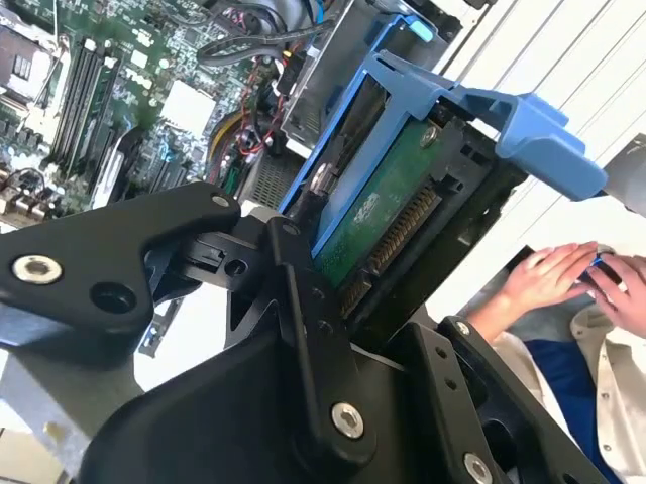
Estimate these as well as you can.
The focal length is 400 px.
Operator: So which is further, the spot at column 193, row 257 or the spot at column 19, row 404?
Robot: spot at column 193, row 257
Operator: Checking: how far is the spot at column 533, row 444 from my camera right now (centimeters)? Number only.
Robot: 8.8
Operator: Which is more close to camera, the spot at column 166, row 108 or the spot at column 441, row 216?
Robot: spot at column 441, row 216
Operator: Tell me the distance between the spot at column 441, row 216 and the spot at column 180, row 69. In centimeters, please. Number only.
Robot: 38.8
